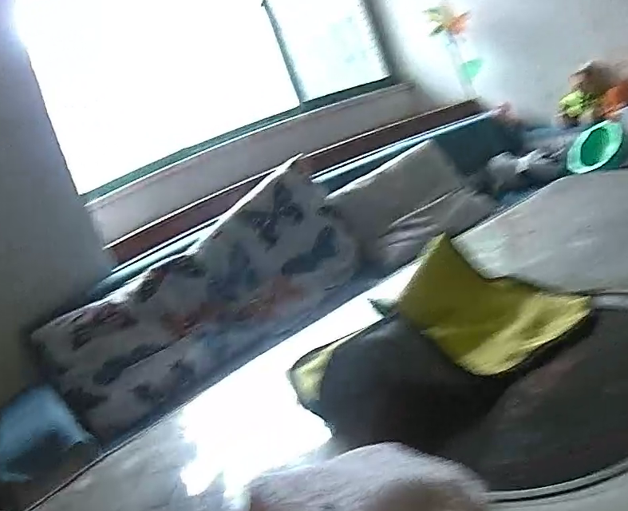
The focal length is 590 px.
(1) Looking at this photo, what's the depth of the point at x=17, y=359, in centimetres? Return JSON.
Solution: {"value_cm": 180.6}
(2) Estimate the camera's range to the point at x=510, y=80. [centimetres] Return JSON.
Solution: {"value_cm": 284.9}
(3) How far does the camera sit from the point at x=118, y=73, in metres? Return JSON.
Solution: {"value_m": 2.788}
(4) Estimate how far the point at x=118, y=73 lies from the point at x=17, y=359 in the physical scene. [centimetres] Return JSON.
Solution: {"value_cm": 157.9}
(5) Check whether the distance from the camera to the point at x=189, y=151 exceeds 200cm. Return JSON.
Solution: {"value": true}
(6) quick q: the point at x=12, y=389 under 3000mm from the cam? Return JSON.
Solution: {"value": true}
